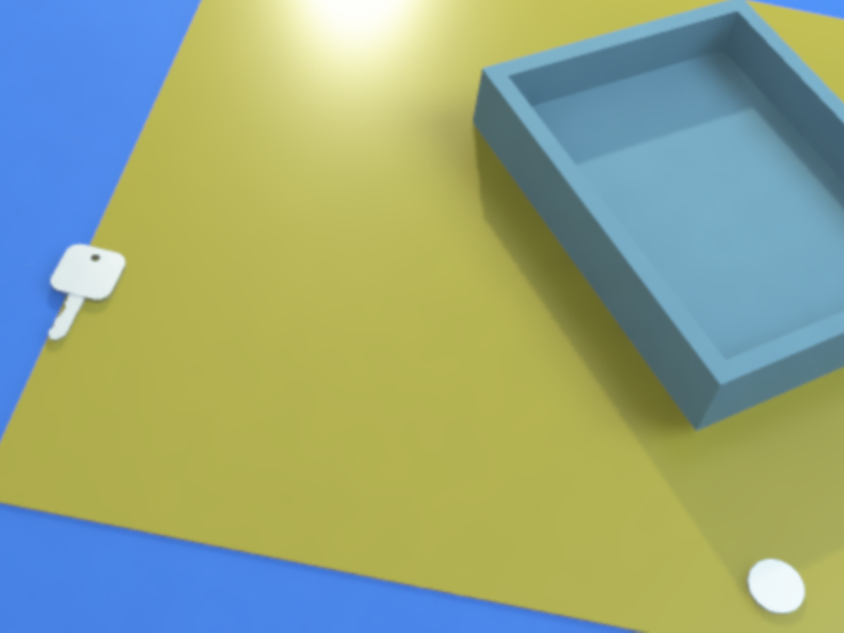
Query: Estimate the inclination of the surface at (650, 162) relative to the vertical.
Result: 90 deg.
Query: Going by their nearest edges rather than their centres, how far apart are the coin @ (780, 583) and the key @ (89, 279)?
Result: 10.5 inches.
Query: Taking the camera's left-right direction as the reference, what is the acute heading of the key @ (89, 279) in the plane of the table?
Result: 77 deg.
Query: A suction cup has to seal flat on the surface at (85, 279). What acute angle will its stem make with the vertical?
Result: 0 deg.
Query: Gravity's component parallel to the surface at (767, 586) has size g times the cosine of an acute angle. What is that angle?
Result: 90 deg.
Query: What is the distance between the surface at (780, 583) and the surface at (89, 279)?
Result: 11.4 inches.
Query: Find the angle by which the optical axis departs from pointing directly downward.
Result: 37 deg.
